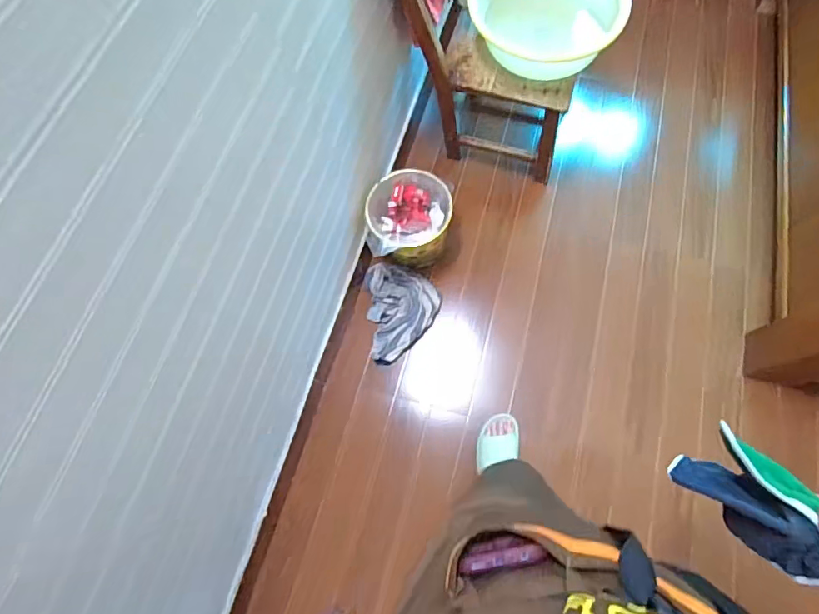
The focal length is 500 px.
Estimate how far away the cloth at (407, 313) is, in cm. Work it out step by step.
Opposite edges: (384, 262), (384, 365)
Actual size ≈ 29.6 cm
Apparent size = 365 - 262 = 103 px
Depth = focal length * actual size / apparent size = 500 * 29.6 / 103 = 143.7 cm
